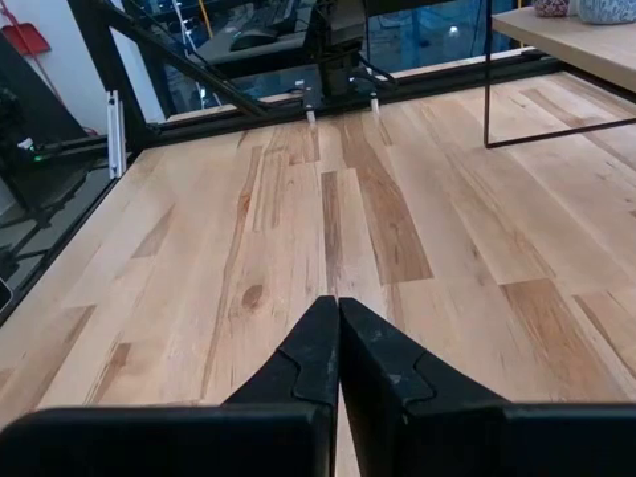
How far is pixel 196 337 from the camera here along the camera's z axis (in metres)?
0.344

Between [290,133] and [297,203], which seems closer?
[297,203]

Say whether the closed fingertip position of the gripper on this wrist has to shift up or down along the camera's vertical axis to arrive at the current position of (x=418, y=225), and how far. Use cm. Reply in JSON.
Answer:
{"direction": "up", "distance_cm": 3.1}

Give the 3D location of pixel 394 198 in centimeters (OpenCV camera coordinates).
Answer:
(8.3, -4.4, 47.2)

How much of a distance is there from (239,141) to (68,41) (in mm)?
3322

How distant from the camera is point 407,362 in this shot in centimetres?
7.0

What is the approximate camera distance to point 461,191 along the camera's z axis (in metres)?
0.457

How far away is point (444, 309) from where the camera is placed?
1.064 feet

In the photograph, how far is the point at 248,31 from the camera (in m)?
1.036

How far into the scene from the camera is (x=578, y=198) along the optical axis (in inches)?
16.20

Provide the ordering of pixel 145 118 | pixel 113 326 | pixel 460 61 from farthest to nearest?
1. pixel 460 61
2. pixel 145 118
3. pixel 113 326

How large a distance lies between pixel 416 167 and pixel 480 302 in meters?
0.239

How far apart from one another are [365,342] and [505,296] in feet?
0.916

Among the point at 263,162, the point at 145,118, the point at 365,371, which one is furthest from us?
the point at 145,118

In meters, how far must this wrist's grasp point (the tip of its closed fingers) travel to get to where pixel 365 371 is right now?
0.033

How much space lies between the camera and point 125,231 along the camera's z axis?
517 millimetres

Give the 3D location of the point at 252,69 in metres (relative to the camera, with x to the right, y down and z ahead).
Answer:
(-0.163, -0.418, 1.057)

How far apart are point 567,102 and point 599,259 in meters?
0.352

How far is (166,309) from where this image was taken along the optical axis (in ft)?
1.246

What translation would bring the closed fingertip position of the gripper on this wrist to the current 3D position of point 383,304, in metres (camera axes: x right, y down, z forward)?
(0.045, 0.033, 0.230)

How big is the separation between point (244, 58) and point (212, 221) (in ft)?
2.260

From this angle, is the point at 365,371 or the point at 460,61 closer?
the point at 365,371

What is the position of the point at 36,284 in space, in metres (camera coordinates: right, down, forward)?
(-0.305, 0.049, 0.451)

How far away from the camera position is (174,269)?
42.9 centimetres

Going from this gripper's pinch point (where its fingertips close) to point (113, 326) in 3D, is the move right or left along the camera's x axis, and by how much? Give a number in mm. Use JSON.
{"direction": "left", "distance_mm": 187}

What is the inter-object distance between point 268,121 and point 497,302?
53.6 centimetres

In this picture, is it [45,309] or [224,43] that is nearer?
[45,309]
